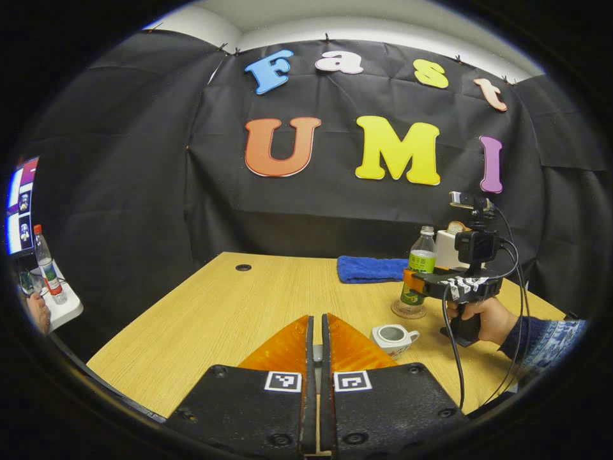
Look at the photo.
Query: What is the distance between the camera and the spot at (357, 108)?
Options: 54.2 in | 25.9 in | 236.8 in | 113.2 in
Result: 25.9 in
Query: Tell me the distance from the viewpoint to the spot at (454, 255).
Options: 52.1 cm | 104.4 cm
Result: 52.1 cm
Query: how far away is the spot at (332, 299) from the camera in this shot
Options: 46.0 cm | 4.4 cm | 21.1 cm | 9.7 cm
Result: 46.0 cm
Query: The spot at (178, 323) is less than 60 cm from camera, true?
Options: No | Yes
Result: Yes
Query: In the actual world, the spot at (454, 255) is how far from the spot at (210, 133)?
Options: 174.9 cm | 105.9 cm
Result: 105.9 cm
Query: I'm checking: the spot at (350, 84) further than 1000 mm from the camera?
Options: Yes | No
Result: No
